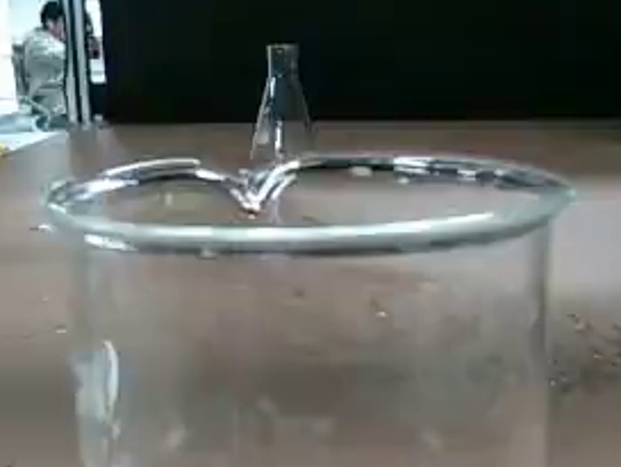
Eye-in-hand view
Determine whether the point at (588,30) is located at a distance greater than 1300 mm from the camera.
Yes.
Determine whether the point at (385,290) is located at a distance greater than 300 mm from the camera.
No.
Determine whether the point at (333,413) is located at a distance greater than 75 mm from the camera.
Yes.
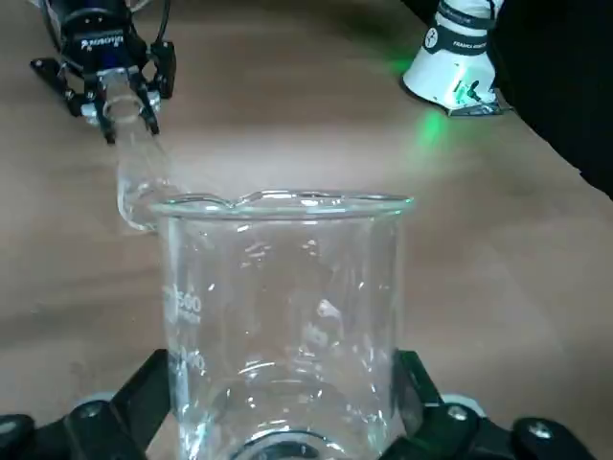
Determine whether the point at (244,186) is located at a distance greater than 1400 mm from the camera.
No.
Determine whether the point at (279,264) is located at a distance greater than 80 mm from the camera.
Yes.
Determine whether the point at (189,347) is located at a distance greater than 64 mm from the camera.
Yes.
